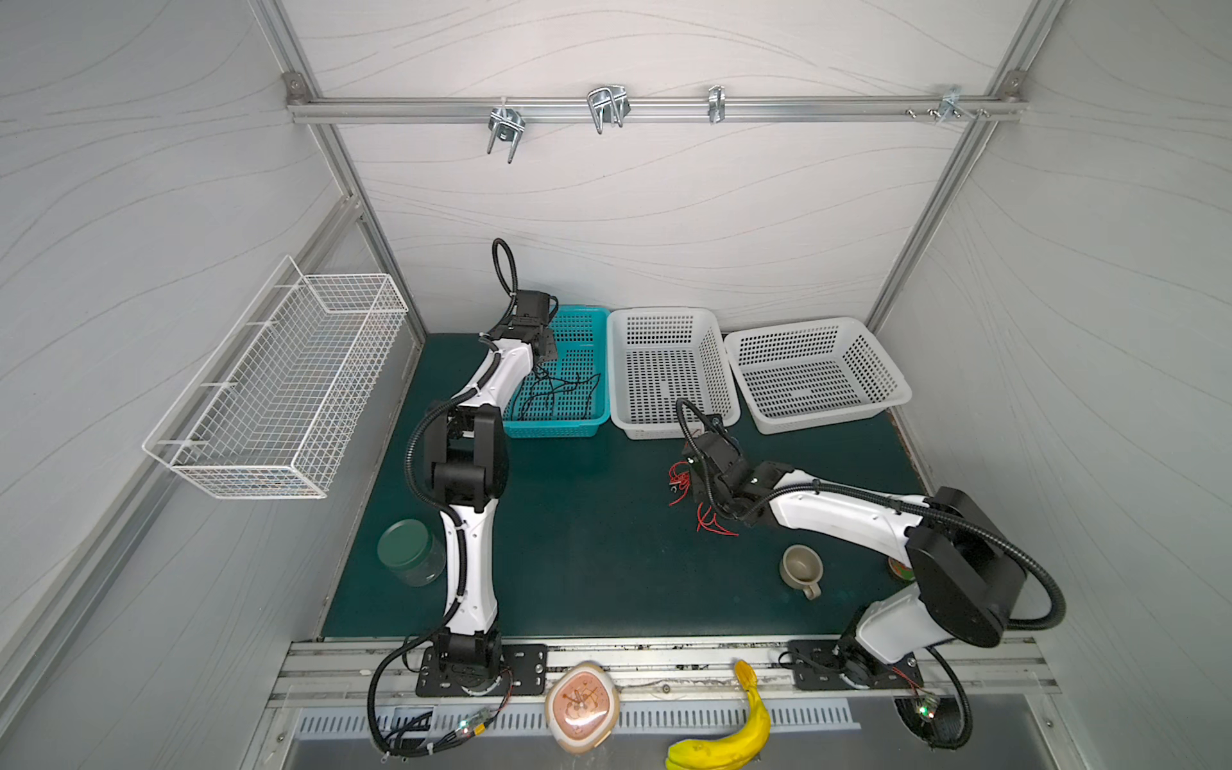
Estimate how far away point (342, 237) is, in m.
0.878
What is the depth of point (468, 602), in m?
0.636
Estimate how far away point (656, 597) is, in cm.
83.0
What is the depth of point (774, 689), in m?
0.744
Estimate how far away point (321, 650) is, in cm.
78.8
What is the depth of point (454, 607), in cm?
63.8
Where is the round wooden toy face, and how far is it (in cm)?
(584, 692), 70.8 cm
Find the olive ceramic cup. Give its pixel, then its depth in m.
(801, 566), 0.855 m
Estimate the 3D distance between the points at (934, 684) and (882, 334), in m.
0.792
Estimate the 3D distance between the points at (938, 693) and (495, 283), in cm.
103.2
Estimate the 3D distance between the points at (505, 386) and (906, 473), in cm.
85.9
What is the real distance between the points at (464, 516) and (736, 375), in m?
0.644
